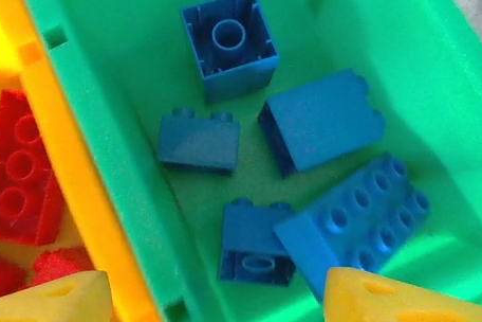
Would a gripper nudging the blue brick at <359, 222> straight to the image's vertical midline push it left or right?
left

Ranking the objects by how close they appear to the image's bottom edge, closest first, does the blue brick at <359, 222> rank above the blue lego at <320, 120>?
yes

